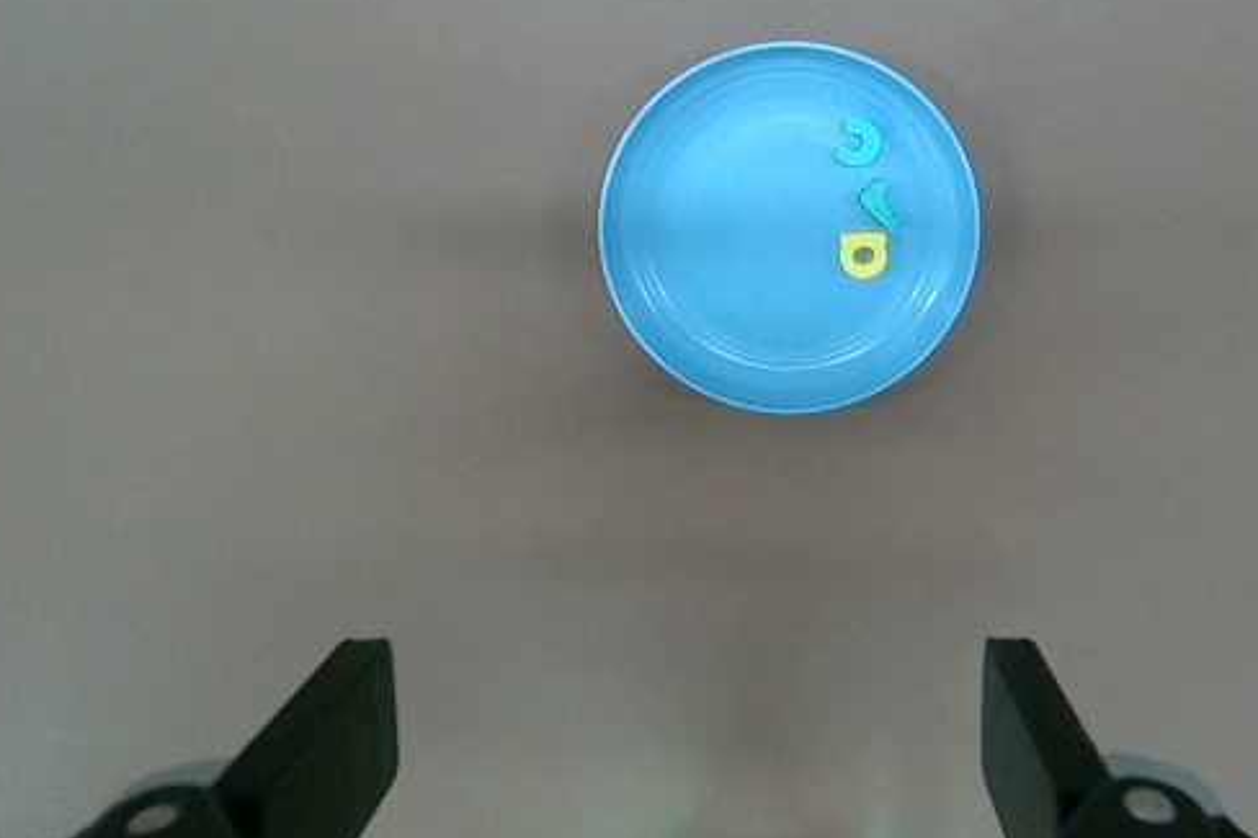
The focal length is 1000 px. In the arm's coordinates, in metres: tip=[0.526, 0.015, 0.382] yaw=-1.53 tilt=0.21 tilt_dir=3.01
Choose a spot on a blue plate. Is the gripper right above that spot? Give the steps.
Blue plate: pixel (790, 220)
Where the gripper would land: (760, 185)
Offset right in the picture ≈ 0.015 m
Offset up in the picture ≈ -0.020 m
Picture right, in the arm's axes = (cos(yaw), sin(yaw)) = (cos(-1.53), sin(-1.53)) = (0.041, -0.999)
Picture up, in the arm's axes = (-sin(yaw), cos(yaw)) = (0.999, 0.041)
Move = offset right * picture right + offset up * picture up = 0.015 * (0.041, -0.999) + (-0.020) * (0.999, 0.041) = (-0.019, -0.016) m
Goal = tip + move = (0.526, 0.015) + (-0.019, -0.016) = (0.507, -0.001) m
Length of the move = sqrt((-0.019)^2 + (-0.016)^2) = 0.025 m
Lined up (within 0.02 m)? 0.025 >= 0.02, so no
